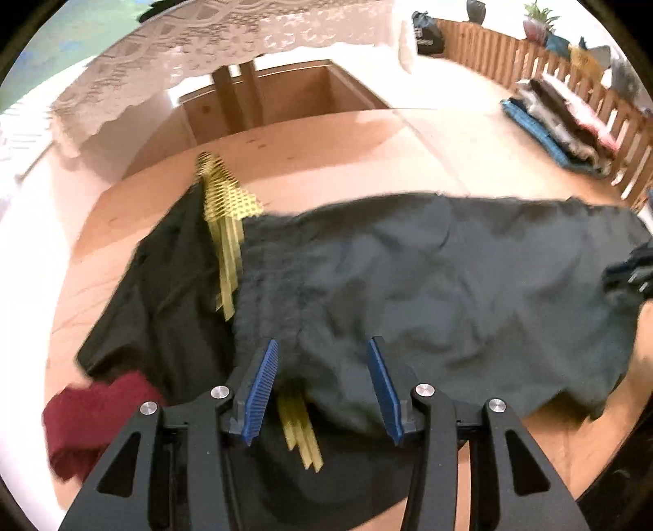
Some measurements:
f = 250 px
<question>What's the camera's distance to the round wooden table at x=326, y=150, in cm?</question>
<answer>About 37.2cm.</answer>
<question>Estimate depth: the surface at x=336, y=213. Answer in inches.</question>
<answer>9.6in.</answer>
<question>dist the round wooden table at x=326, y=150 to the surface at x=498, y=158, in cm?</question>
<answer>About 33.2cm.</answer>
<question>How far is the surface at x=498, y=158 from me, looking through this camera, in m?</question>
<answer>Somewhere near 0.350m.</answer>
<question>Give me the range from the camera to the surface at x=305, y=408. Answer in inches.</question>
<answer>Roughly 6.7in.</answer>
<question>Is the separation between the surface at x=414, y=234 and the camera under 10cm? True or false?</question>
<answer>false</answer>
